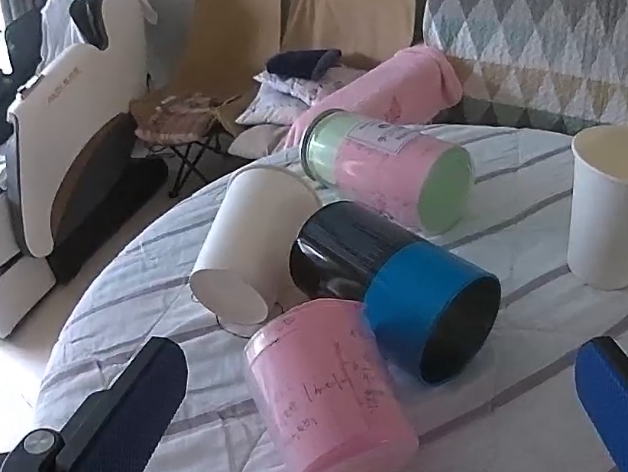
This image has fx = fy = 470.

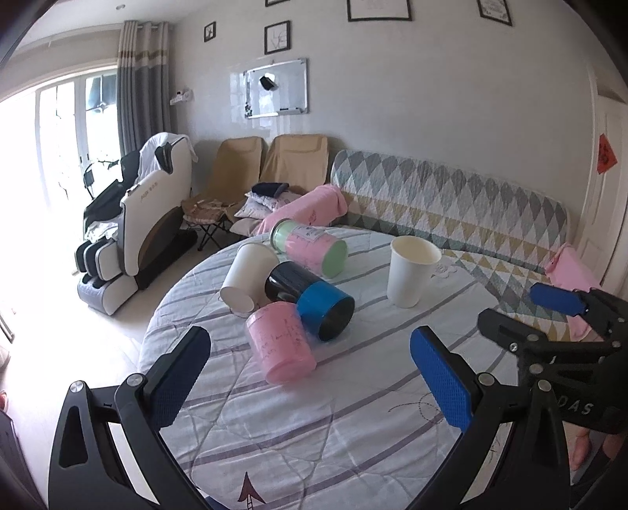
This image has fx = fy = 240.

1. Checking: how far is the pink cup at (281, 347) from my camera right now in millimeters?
It's roughly 216mm from the lens.
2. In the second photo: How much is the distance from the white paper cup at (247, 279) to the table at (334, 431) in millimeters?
Best guess: 218mm.
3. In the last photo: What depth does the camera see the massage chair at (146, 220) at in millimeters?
Close to 1355mm.
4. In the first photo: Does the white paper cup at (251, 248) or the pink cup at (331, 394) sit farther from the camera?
My answer is the white paper cup.
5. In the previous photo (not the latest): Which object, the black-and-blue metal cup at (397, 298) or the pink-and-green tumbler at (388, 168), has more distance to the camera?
The farther one is the pink-and-green tumbler.
